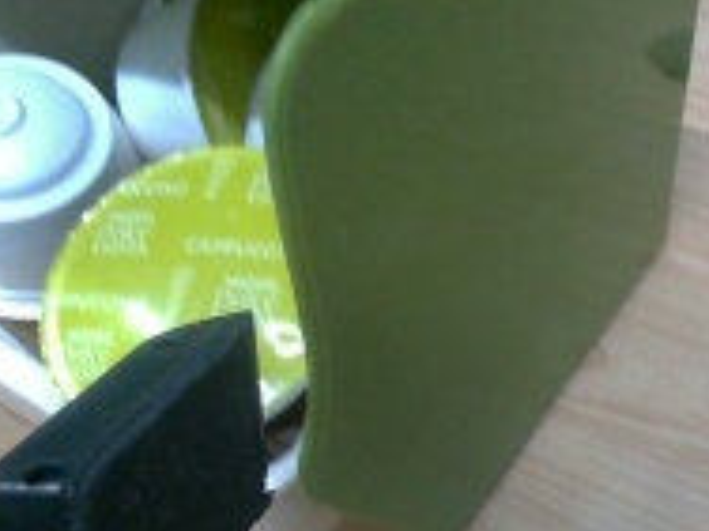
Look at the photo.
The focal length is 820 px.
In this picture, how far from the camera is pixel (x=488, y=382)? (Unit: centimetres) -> Looks like 15.7 cm.
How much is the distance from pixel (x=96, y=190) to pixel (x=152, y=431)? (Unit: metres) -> They're about 0.104 m apart.
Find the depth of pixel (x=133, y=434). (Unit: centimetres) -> It's roughly 6.9 cm from the lens.
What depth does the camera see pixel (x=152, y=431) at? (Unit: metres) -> I'd estimate 0.071 m.
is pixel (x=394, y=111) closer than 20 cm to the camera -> yep
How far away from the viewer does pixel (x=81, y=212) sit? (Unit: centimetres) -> It's about 16.7 cm away.
